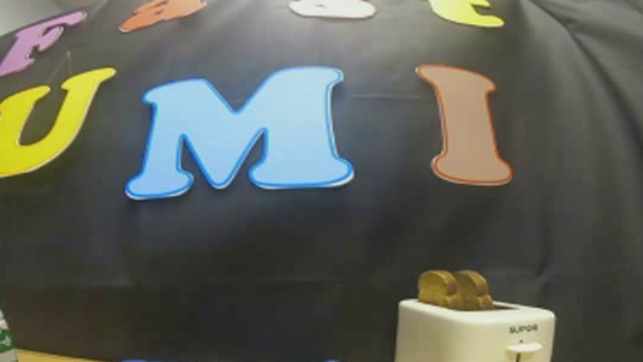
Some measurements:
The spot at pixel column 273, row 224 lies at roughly 58.3cm from the camera.
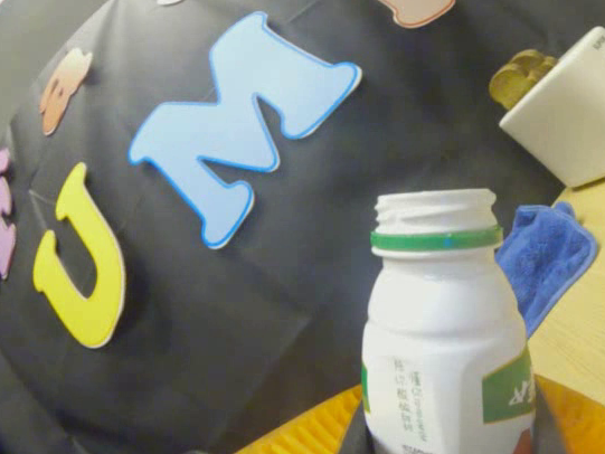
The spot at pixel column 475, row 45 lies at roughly 53.2cm from the camera.
